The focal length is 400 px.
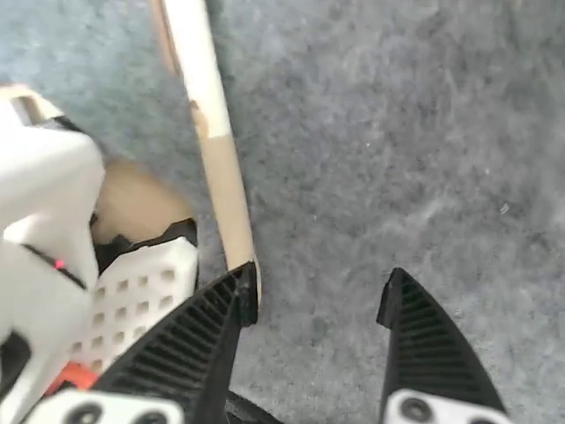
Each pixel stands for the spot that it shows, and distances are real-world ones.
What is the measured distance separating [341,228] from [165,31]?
84 mm

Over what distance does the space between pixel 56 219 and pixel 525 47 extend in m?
0.14

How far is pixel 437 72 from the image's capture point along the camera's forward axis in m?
0.12

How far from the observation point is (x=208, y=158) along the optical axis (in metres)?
0.13

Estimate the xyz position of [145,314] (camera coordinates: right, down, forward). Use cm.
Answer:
(-5.5, 3.9, 15.2)

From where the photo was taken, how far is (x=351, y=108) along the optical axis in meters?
0.13

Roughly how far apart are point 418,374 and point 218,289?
0.06 metres

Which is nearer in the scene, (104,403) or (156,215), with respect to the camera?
(104,403)

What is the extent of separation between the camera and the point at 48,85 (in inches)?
4.99

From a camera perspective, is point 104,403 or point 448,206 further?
point 448,206

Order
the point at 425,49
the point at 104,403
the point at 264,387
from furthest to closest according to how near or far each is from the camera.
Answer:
1. the point at 264,387
2. the point at 425,49
3. the point at 104,403

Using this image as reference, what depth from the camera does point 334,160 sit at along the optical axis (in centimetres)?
13.3

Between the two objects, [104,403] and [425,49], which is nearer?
[104,403]

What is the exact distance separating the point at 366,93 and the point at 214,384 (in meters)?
0.09

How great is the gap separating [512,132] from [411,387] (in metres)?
0.09

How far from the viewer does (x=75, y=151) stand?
0.12 meters

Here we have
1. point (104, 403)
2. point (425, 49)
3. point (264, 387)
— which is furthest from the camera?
point (264, 387)

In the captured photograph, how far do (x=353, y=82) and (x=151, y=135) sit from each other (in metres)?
0.07

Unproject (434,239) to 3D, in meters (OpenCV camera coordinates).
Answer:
(0.051, 0.010, 0.142)

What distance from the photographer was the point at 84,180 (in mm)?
122

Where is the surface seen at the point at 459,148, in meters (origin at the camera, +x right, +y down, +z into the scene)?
(0.055, -0.021, 0.129)

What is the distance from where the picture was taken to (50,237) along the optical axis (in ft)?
0.38

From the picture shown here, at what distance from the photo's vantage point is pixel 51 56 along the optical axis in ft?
0.41
